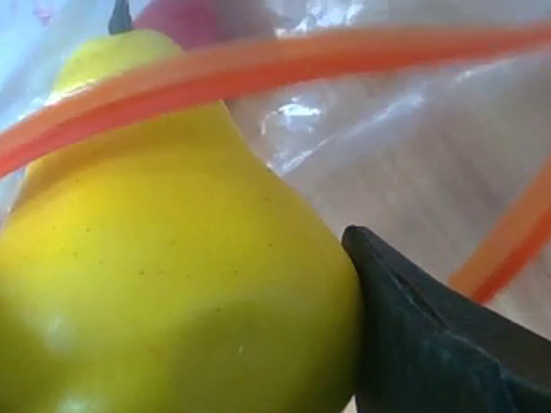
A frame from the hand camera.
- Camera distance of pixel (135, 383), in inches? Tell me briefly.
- Looking through the camera, pixel (135, 383) is about 3.9 inches away.
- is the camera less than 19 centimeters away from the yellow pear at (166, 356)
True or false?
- true
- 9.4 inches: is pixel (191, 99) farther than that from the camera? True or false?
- false
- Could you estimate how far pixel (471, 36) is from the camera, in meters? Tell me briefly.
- From where the picture was taken, pixel (471, 36) is about 0.225 meters away.
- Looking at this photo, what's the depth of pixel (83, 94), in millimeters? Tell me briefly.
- The range from the camera to pixel (83, 94) is 127 millimeters.
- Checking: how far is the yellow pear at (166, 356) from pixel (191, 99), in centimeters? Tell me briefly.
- A string stretched from the yellow pear at (166, 356) to pixel (191, 99) would measure 5.1 centimeters.
